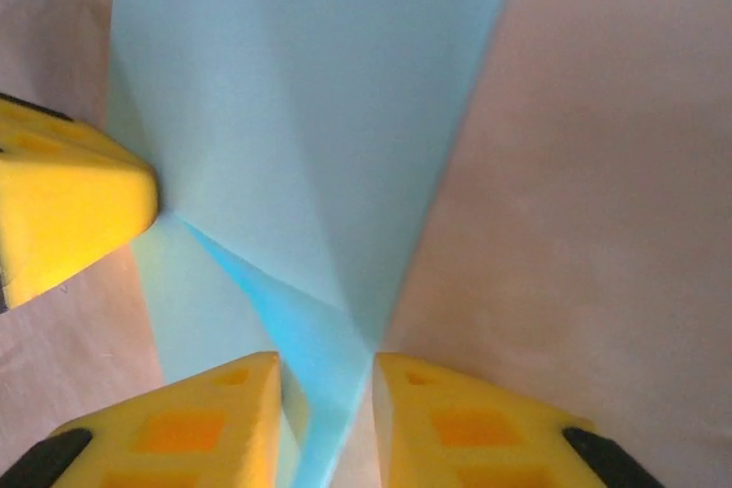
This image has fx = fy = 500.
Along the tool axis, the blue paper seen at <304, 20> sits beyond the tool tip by 28 mm.
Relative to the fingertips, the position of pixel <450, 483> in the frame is lower.
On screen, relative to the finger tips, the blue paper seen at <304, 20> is higher.
